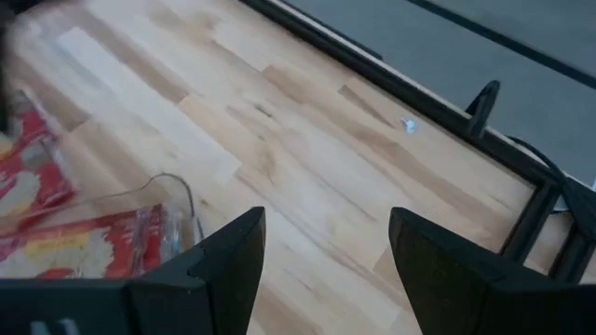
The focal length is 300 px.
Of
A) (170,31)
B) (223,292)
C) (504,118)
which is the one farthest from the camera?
(504,118)

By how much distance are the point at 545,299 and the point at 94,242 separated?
392 mm

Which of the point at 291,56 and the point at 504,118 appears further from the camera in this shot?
the point at 504,118

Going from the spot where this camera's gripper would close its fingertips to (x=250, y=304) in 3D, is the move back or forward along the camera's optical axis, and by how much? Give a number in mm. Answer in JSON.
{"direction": "back", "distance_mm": 23}

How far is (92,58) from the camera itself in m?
0.494

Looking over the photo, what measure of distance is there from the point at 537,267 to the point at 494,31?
5.348 feet

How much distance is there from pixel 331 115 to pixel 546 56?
160.9 centimetres

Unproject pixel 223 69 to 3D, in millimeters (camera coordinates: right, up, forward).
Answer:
(-127, 160, 486)

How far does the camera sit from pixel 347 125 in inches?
17.39

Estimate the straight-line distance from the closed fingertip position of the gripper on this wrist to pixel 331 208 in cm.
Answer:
29.0

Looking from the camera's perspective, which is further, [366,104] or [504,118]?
[504,118]

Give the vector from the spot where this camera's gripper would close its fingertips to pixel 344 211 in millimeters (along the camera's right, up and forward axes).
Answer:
(43, -37, 285)

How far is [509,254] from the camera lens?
1.166 feet

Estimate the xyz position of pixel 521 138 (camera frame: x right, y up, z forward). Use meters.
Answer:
(0.945, 0.132, 1.295)

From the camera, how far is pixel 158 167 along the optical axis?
0.417m

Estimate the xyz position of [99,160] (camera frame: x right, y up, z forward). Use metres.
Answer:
(-0.285, 0.012, 0.420)

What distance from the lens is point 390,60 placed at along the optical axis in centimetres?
150.3

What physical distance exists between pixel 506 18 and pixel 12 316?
6.854 ft

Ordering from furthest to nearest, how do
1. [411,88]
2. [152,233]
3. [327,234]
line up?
[411,88] > [327,234] > [152,233]

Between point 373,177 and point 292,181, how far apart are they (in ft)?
0.360

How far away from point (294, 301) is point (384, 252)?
124 millimetres

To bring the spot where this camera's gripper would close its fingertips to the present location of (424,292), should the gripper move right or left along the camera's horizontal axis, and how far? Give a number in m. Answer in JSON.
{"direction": "right", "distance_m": 0.023}

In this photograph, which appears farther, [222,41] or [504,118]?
[504,118]

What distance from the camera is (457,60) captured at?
1489mm

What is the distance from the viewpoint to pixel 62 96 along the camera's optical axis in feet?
1.520

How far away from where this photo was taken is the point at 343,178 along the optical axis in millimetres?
411

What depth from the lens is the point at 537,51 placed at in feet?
4.863
